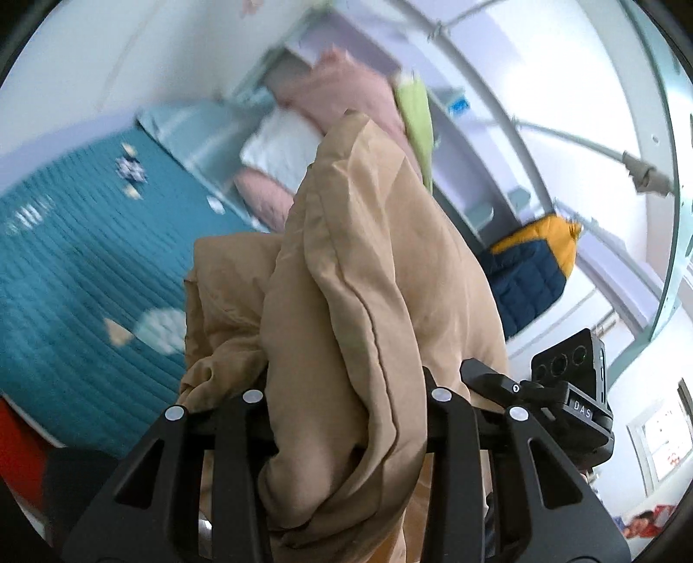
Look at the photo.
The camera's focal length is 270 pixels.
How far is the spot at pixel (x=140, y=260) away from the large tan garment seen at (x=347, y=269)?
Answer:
That's roughly 36.5 cm.
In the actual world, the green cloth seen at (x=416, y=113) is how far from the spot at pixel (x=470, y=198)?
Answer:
Just about 72.4 cm.
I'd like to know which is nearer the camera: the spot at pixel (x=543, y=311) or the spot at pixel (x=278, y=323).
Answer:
The spot at pixel (x=278, y=323) is the nearer one.
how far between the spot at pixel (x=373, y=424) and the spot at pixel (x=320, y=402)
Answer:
Roughly 1.7 cm.
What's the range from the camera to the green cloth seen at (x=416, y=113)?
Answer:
Depth: 61.8 cm.
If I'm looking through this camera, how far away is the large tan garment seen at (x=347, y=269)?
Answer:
Looks like 8.1 cm.
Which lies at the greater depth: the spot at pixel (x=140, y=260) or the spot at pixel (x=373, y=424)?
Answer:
I'd go with the spot at pixel (x=140, y=260).
